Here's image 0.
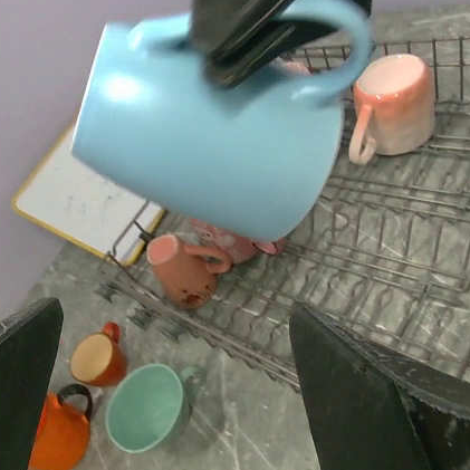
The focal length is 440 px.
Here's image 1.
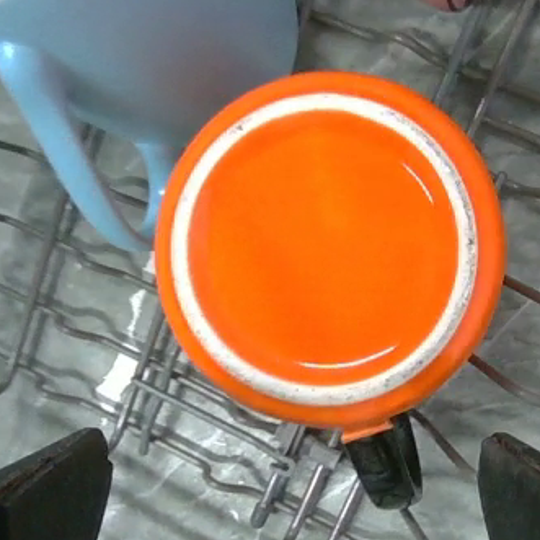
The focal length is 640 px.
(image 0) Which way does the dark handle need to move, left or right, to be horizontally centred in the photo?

right

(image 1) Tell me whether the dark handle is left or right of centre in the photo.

right

